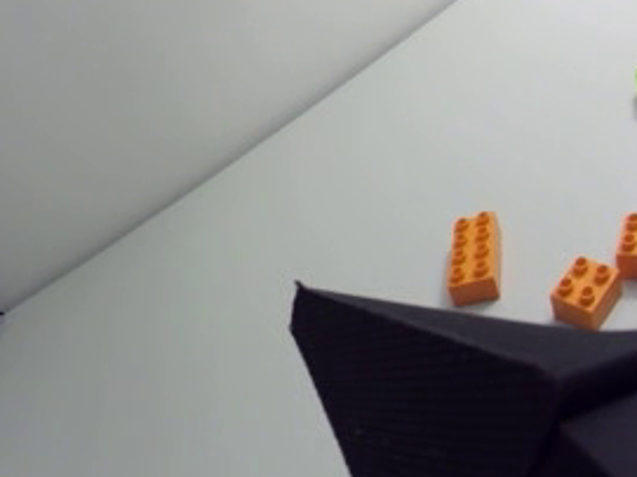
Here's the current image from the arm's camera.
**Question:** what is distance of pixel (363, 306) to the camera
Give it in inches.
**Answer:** I'd say 4 in.

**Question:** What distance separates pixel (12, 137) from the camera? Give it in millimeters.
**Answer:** Close to 664 mm.

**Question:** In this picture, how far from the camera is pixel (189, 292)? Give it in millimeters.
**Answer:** Maybe 534 mm.

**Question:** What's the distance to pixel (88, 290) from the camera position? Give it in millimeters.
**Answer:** 670 mm from the camera.

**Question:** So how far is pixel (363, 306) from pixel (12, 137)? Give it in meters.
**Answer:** Around 0.74 m.

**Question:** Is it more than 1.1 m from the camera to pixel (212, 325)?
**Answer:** No.

